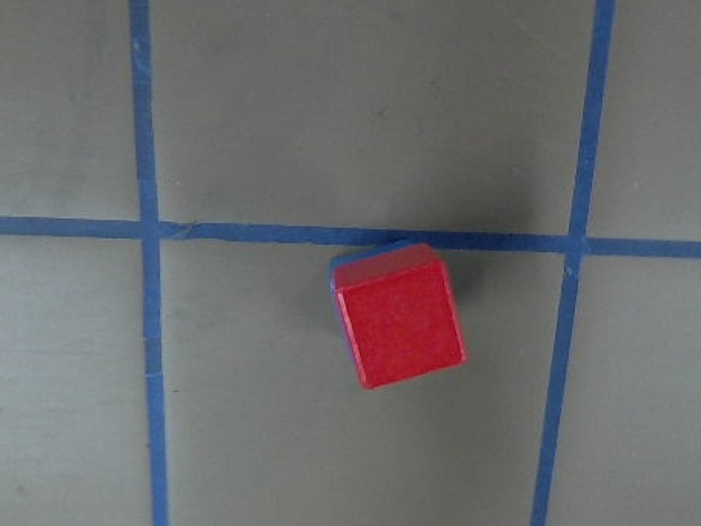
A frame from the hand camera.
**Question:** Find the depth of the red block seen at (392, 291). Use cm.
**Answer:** Around 31.4cm.

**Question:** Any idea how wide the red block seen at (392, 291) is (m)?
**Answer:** Around 0.049m.

